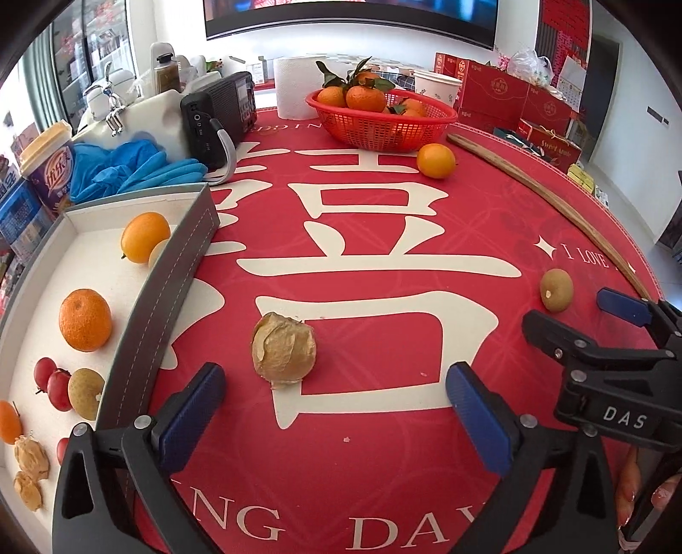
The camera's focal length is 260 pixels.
- the spot at pixel <425, 289> vs the spot at pixel <374, 179> closest: The spot at pixel <425, 289>
- the spot at pixel <180, 347> distance to camera: 0.119 m
- the spot at pixel <136, 268> camera depth: 0.146 m
- camera depth of the spot at pixel <338, 500>: 0.081 m
- sensor-to-spot at pixel <287, 272> distance: 0.149 m
- the spot at pixel <166, 113> camera range: 0.165 m
- 3D dist the spot at pixel <287, 272> to the spot at pixel <425, 289>: 0.079 m
